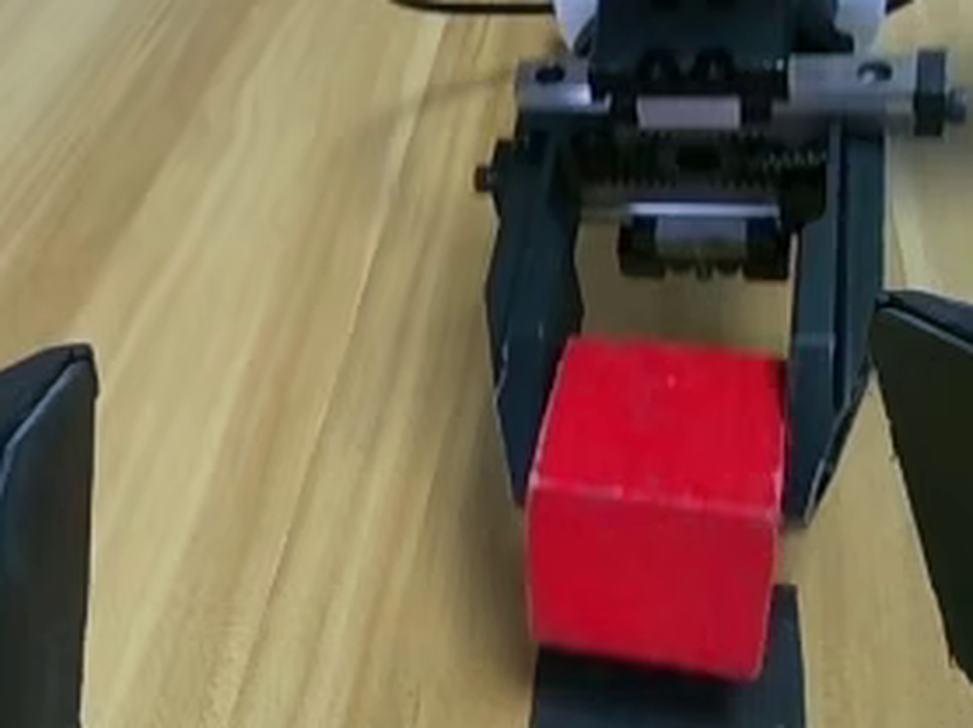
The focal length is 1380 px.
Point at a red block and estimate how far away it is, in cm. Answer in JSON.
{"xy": [652, 505], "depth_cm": 22.8}
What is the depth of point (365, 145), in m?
0.426
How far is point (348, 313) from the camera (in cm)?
36.1
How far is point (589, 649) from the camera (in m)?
0.250
